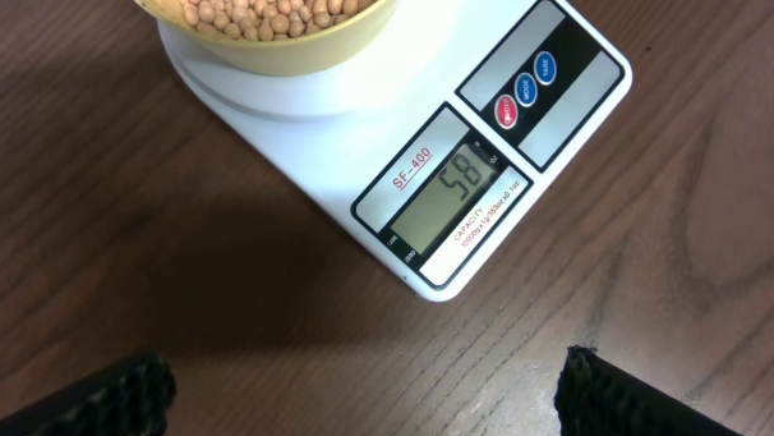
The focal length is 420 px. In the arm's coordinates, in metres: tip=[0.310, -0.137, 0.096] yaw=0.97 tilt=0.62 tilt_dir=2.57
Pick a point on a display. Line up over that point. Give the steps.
Display: pixel (465, 173)
Spot straight below the gripper: (369, 340)
Gap right in the picture ≈ 0.041 m
Gap up in the picture ≈ 0.073 m
Picture right, in the arm's axes = (cos(yaw), sin(yaw)) = (cos(0.97), sin(0.97)) = (0.565, 0.825)
Picture up, in the arm's axes = (-sin(yaw), cos(yaw)) = (-0.825, 0.565)
Move = gap right · picture right + gap up · picture up = 0.041 · (0.565, 0.825) + 0.073 · (-0.825, 0.565) = (-0.037, 0.075) m
Target = tip + move = (0.310, -0.137) + (-0.037, 0.075) = (0.273, -0.062) m
Distance to move = √((-0.037)² + 0.075²) = 0.084 m
Lined up before moving (within 0.02 m)? 0.084 ≥ 0.02, so no
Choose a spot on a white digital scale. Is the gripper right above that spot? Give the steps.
White digital scale: pixel (423, 136)
Spot straight below the gripper: (369, 340)
Gap right in the picture ≈ 0.022 m
Gap up in the picture ≈ 0.089 m
Picture right, in the arm's axes = (cos(yaw), sin(yaw)) = (cos(0.97), sin(0.97)) = (0.565, 0.825)
Picture up, in the arm's axes = (-sin(yaw), cos(yaw)) = (-0.825, 0.565)
Move = gap right · picture right + gap up · picture up = 0.022 · (0.565, 0.825) + 0.089 · (-0.825, 0.565) = (-0.061, 0.068) m
Target = tip + move = (0.310, -0.137) + (-0.061, 0.068) = (0.249, -0.069) m
Distance to move = √((-0.061)² + 0.068²) = 0.091 m
Lined up (within 0.02 m)? 0.091 ≥ 0.02, so no
